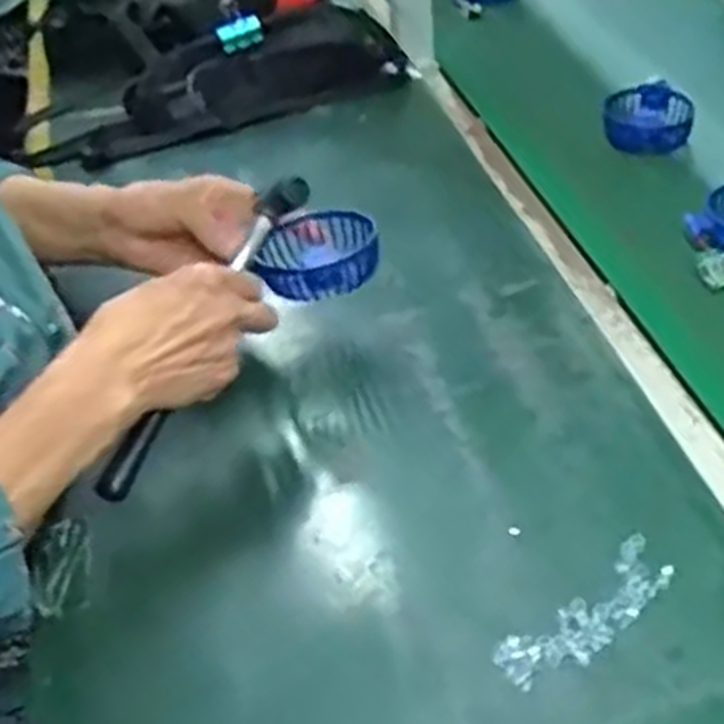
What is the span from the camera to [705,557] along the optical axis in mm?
574

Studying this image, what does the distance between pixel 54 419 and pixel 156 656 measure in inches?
5.76

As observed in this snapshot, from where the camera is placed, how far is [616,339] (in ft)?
2.428

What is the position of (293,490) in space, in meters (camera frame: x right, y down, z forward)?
(-0.045, 0.087, 0.694)

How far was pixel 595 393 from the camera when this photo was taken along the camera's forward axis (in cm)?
70.2

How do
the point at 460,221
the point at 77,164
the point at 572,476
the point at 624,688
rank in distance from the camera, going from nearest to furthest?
the point at 624,688 < the point at 572,476 < the point at 460,221 < the point at 77,164

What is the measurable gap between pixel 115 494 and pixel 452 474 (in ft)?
0.689

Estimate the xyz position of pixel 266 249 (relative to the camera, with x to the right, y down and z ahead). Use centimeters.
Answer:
(-6.6, -7.9, 73.9)

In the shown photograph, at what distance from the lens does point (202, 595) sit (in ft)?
2.083

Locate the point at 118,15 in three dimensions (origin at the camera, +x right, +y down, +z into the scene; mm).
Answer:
(-268, -387, 1209)

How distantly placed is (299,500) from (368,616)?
0.120 meters

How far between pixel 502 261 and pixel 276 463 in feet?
0.833

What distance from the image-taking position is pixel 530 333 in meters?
0.760

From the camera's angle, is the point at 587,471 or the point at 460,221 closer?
the point at 587,471

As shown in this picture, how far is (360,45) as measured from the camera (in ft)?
3.661

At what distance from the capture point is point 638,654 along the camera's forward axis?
1.760 feet

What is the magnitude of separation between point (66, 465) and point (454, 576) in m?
0.228

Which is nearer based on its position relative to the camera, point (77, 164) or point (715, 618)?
point (715, 618)

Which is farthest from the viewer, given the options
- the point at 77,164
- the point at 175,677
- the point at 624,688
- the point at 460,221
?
the point at 77,164

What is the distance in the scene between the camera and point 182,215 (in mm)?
763

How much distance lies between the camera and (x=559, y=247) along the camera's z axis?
84.2 cm

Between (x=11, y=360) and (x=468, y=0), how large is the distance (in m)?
0.821

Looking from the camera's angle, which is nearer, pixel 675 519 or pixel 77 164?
pixel 675 519
